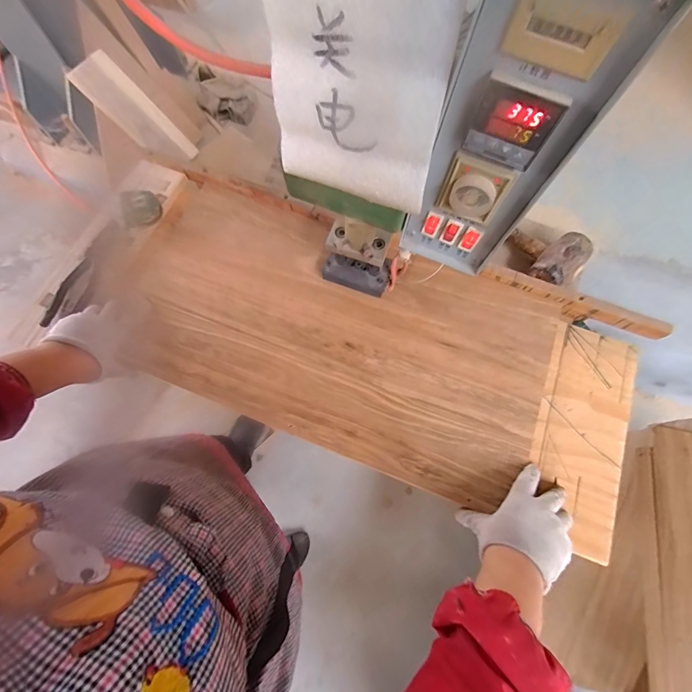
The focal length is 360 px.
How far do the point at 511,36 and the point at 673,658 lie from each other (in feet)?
2.713

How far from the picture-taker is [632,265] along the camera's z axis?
1147 mm

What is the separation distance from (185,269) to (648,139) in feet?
5.086

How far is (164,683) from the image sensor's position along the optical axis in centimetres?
19.6

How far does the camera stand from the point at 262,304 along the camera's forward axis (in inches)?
21.99

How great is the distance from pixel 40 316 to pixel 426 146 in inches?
23.67

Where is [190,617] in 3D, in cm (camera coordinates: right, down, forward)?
(-10.0, 17.5, 23.1)

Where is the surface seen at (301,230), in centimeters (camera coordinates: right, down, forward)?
(-7.5, -19.3, 59.6)

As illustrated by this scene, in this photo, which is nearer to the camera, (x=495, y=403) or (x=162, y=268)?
(x=495, y=403)

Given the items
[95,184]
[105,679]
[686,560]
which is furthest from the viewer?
[95,184]

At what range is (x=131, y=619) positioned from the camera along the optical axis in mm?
207

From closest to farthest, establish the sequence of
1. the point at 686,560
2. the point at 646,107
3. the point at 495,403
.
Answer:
the point at 495,403 → the point at 686,560 → the point at 646,107

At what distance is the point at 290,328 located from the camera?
547mm

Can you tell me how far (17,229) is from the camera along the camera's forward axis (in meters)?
1.351

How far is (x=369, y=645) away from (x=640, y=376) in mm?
1235

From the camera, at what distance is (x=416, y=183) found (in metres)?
0.273

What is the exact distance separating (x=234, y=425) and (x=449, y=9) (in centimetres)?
123.8

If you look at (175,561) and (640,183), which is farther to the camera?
(640,183)

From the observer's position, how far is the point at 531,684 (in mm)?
277

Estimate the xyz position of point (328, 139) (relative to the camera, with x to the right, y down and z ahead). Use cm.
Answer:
(-1.3, -15.7, 27.2)

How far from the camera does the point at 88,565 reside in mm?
229

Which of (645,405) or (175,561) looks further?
(645,405)

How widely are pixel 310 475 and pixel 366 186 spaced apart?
1.105 meters
